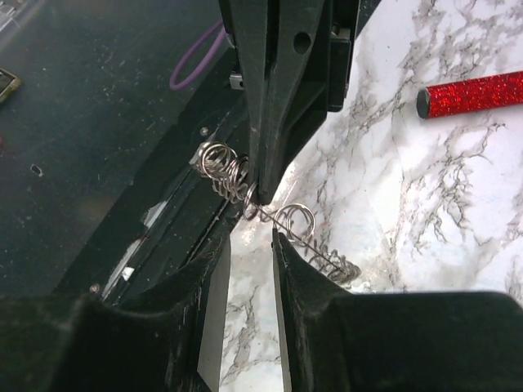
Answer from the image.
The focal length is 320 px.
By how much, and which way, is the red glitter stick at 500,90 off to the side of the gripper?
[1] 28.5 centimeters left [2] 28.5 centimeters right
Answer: 2
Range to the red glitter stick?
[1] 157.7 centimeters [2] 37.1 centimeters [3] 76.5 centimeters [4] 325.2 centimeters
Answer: 2
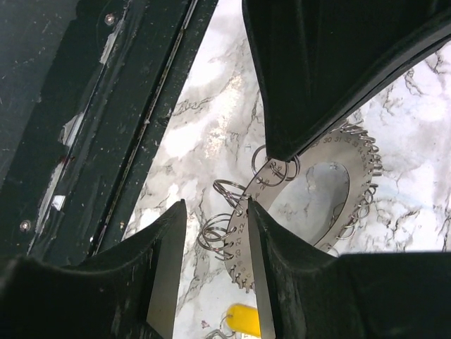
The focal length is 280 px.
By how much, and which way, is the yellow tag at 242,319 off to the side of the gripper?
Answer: 1.9 centimeters right
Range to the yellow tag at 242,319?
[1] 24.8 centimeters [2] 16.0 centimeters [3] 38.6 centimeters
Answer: 1
